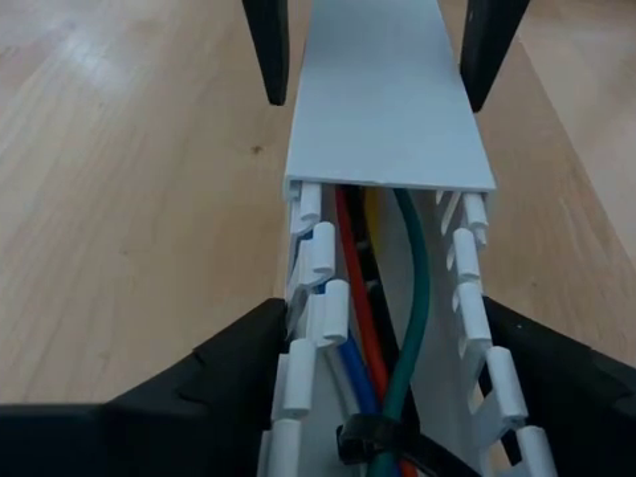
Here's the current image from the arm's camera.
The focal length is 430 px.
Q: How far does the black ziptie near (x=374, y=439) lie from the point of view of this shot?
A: Estimated at 8.8 cm.
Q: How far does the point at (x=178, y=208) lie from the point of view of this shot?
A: Estimated at 15.6 cm.
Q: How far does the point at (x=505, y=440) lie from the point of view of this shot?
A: Estimated at 8.6 cm.
